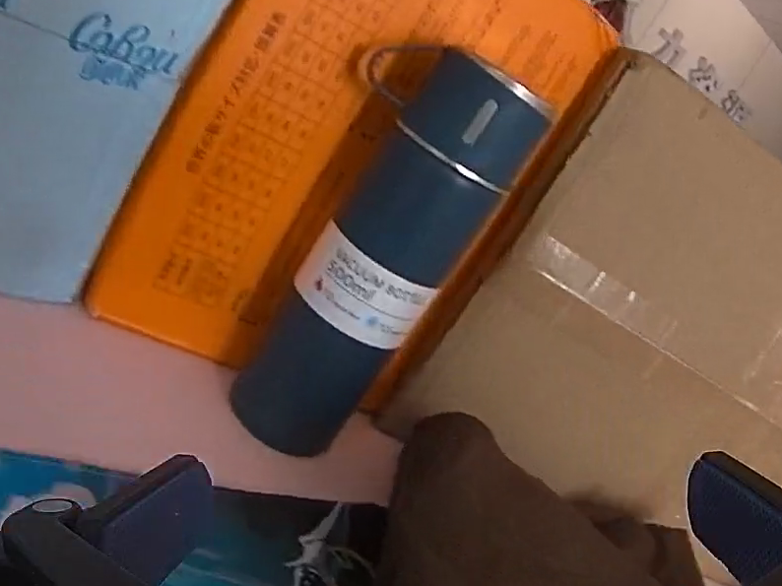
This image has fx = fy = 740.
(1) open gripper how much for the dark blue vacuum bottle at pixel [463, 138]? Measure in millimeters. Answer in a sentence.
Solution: In reality, the dark blue vacuum bottle at pixel [463, 138] is 62 millimeters wide.
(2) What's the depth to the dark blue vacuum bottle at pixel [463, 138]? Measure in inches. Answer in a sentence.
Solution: The estimated depth of the dark blue vacuum bottle at pixel [463, 138] from the camera is 13.1 inches.
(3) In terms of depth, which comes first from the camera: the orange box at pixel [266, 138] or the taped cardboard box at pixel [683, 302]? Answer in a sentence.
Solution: Weighing the orange box at pixel [266, 138] against the taped cardboard box at pixel [683, 302] for camera distance, the nearer is the orange box.
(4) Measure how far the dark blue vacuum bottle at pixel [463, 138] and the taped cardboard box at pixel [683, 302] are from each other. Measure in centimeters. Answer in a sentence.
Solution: The segment joining the dark blue vacuum bottle at pixel [463, 138] and the taped cardboard box at pixel [683, 302] has a length of 20.1 centimeters.
